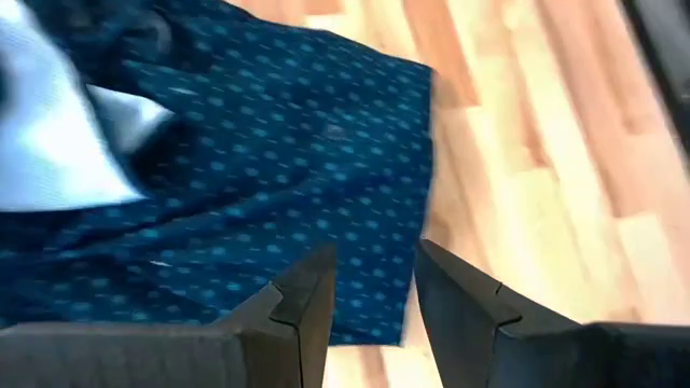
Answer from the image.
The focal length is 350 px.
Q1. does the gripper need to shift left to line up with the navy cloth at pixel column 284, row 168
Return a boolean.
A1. True

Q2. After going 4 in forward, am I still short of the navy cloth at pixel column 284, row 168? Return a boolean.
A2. True

